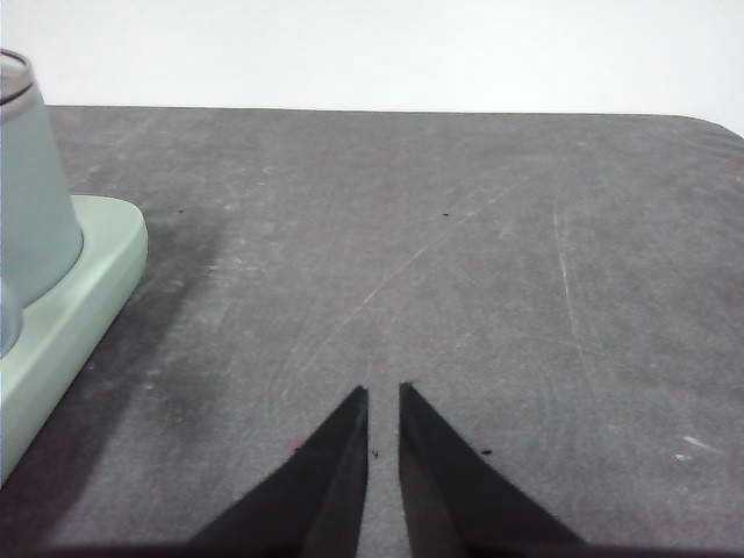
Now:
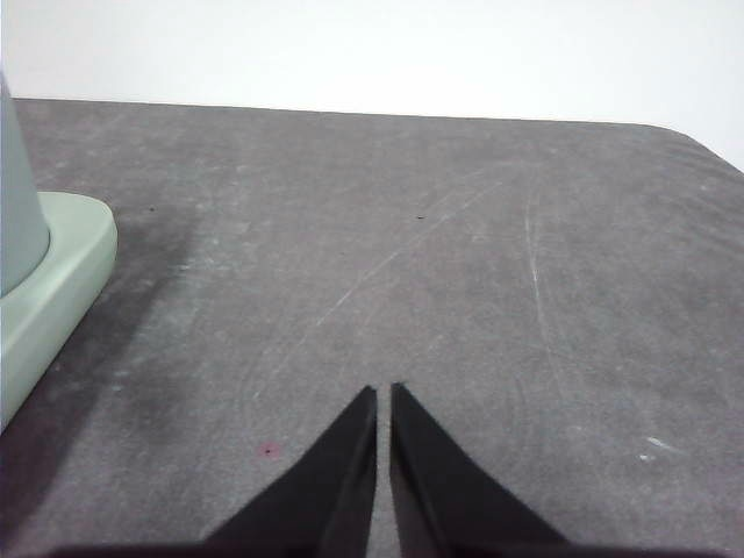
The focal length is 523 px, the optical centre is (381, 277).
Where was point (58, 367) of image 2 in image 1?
[93, 367]
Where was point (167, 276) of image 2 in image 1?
[196, 276]
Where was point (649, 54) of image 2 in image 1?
[680, 42]
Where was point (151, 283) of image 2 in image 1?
[181, 283]
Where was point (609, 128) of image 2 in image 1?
[639, 120]
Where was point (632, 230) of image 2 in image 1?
[665, 224]
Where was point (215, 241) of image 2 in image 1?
[243, 241]
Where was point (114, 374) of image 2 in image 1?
[146, 373]
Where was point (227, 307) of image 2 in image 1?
[255, 306]
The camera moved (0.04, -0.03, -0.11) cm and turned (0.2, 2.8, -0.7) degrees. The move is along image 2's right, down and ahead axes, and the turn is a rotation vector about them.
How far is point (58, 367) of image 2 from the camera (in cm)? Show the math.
Match in image 1: (93, 367)
Lens distortion: small
Without the rotation = (93, 367) rotated by (-0.2, -2.8, 0.7) degrees = (57, 368)
Shift in x = 57 - 58 = -1 px, too small to triangulate
Estimated depth ≈ 28.4 cm
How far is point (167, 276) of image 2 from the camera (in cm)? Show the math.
Match in image 1: (196, 276)
Lens distortion: small
Without the rotation = (196, 276) rotated by (-0.2, -2.8, 0.7) degrees = (167, 275)
Shift in y = 275 - 276 = -1 px, too small to triangulate
Estimated depth ≈ 36.0 cm
